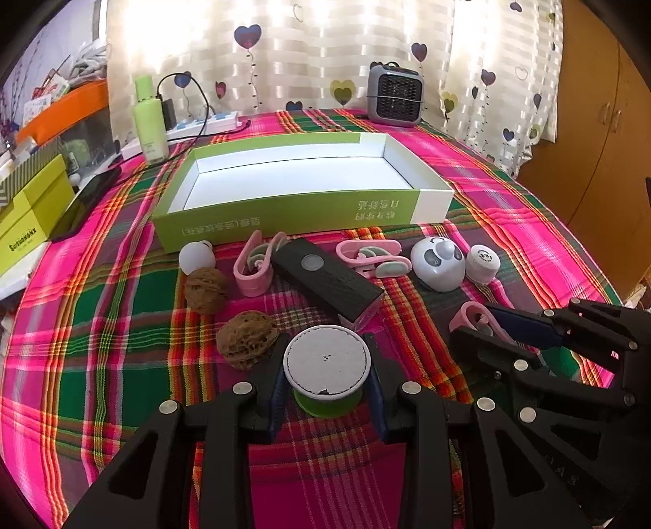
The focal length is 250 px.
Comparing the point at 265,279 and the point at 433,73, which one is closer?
the point at 265,279

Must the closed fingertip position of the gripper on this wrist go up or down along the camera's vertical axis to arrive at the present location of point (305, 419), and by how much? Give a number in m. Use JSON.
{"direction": "down", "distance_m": 0.032}

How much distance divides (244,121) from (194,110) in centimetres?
18.5

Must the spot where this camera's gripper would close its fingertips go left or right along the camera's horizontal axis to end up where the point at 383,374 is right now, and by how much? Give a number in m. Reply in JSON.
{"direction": "right", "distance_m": 0.021}

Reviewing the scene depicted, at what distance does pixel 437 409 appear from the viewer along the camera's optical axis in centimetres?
6.4

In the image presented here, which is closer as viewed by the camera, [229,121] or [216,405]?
[216,405]

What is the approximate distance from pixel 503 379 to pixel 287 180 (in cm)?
24.6

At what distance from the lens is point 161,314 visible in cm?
13.5

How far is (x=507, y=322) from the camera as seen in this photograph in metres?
0.11

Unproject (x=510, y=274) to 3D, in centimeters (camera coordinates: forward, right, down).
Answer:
(17.0, 15.6, -0.2)

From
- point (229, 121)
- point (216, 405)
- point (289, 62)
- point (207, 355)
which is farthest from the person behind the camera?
point (289, 62)

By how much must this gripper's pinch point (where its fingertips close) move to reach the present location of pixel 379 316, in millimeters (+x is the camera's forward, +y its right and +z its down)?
(12, 32, -11)

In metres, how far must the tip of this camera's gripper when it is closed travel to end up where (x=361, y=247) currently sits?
0.07

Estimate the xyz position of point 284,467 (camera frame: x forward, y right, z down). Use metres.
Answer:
(0.087, -0.018, 0.085)

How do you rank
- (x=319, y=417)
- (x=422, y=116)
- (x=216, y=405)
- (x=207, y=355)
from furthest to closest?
(x=422, y=116) > (x=207, y=355) > (x=319, y=417) > (x=216, y=405)

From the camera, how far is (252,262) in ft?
0.51

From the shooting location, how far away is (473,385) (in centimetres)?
11.2

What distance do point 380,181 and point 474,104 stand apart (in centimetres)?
67.2

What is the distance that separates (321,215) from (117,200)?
0.919 feet

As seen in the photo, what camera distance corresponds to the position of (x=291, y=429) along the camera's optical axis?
100mm

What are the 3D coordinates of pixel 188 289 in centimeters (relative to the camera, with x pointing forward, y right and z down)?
(12.8, -7.8, 0.7)

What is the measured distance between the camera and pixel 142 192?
241 mm

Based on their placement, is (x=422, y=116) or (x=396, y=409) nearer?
(x=396, y=409)

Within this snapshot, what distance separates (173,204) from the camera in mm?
181

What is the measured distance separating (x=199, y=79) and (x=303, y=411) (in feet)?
2.21

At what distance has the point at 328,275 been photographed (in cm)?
13.4

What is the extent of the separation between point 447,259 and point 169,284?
0.19m
